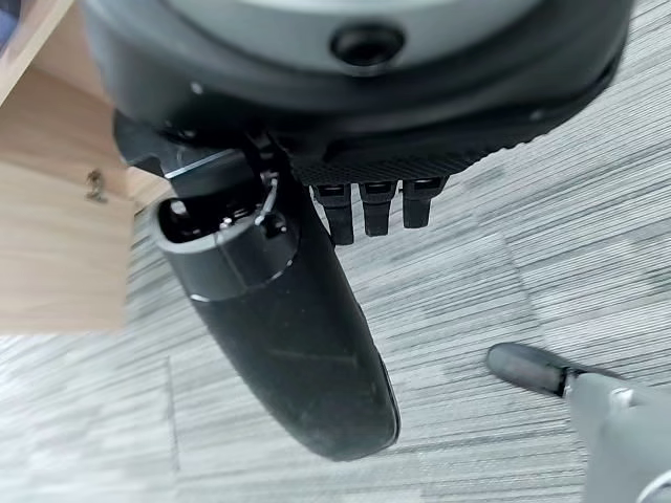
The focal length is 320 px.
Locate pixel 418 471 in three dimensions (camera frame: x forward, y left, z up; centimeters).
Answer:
(56.9, -15.2, -37.6)

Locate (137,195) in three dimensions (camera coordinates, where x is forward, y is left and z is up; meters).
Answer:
(1.013, 0.627, 0.213)

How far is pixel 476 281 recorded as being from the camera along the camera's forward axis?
1.832ft

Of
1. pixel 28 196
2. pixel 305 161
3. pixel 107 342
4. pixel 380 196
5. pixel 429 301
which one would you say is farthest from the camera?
pixel 107 342

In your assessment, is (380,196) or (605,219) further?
(605,219)

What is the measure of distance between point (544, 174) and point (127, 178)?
1.139m

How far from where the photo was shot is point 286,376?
2.82 inches

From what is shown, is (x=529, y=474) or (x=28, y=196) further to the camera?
(x=28, y=196)

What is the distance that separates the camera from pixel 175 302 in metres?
0.946

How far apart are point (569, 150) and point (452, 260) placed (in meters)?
0.251

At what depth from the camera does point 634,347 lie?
44.6cm

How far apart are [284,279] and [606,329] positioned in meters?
0.583

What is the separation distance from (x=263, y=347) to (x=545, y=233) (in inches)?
22.68

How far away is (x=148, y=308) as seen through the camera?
1.013 meters

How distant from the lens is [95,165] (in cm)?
94.7

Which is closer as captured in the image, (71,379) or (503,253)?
(503,253)

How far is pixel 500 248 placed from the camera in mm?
544

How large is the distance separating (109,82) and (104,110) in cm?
126.7

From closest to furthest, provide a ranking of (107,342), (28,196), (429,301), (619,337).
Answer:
(619,337) → (429,301) → (28,196) → (107,342)

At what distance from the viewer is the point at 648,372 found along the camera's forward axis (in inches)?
17.09

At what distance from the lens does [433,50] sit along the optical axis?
0.042 m

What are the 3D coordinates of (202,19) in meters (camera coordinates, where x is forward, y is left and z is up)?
(0.038, 0.016, 0.029)

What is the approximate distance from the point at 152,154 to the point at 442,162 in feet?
0.195
